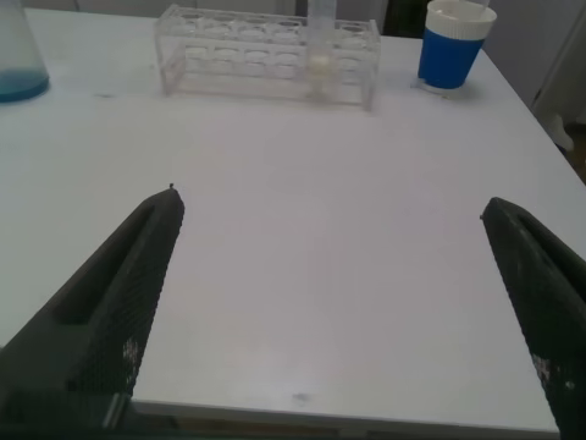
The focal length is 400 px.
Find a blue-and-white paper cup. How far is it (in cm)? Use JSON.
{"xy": [458, 23], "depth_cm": 42.8}
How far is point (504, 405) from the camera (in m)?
0.221
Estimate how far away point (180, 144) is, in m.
0.382
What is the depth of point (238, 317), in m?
0.252
